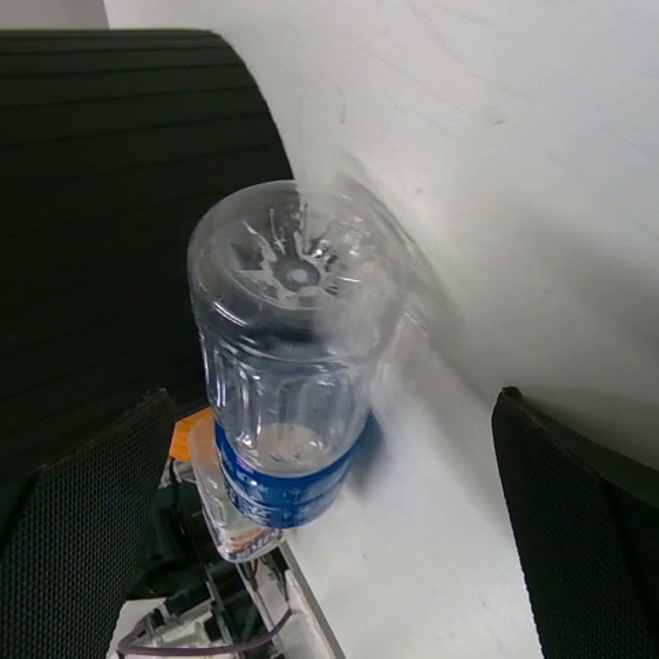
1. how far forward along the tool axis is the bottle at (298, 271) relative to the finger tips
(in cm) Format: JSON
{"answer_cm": 3.3}
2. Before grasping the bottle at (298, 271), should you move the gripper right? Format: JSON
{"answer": false}
